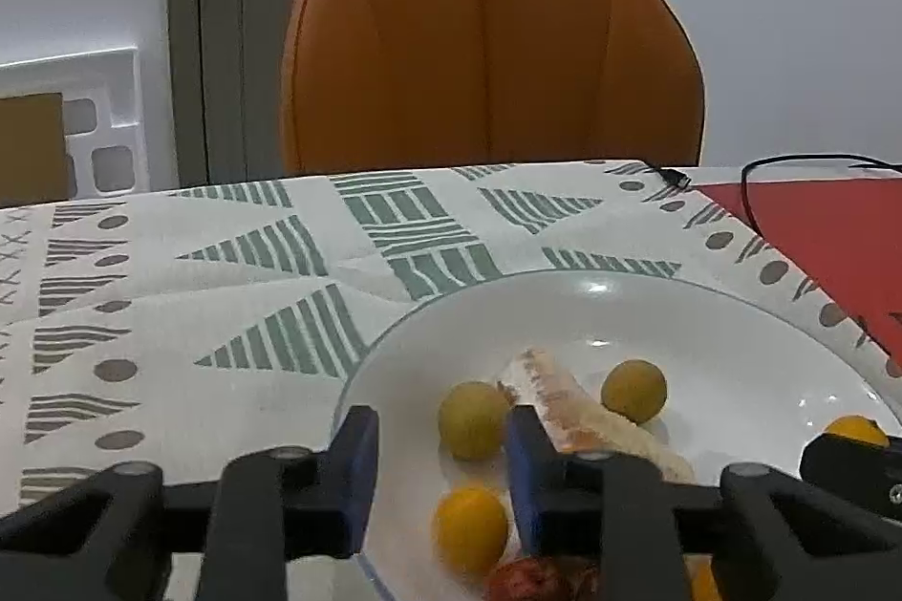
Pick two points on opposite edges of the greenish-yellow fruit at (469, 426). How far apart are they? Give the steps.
Actual span ≈ 2.9 cm
Edge pixels: (460, 463), (482, 381)
Span in pixels = √((482 - 460)² + (463 - 381)²) = 85 px
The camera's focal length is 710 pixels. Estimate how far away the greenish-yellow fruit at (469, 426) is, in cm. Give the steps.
Distance = focal length · actual span / span in pixels = 710 · 2.9 / 85 = 24.2 cm
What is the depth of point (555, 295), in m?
0.291
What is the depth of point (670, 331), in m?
0.287
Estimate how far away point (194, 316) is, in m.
0.307
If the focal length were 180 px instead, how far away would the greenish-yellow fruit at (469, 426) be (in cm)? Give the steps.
Distance = focal length · actual span / span in pixels = 180 · 2.9 / 85 = 6.1 cm
